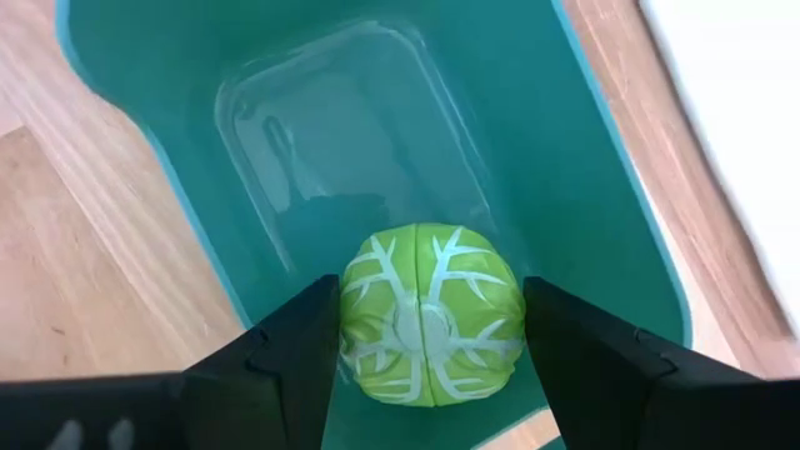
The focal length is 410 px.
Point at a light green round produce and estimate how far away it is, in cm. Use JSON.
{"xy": [431, 298], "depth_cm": 8.6}
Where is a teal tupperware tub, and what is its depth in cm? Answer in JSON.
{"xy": [345, 119], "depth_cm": 14.0}
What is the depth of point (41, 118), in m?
0.129
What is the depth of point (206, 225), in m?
0.105
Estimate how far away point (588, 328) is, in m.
0.076
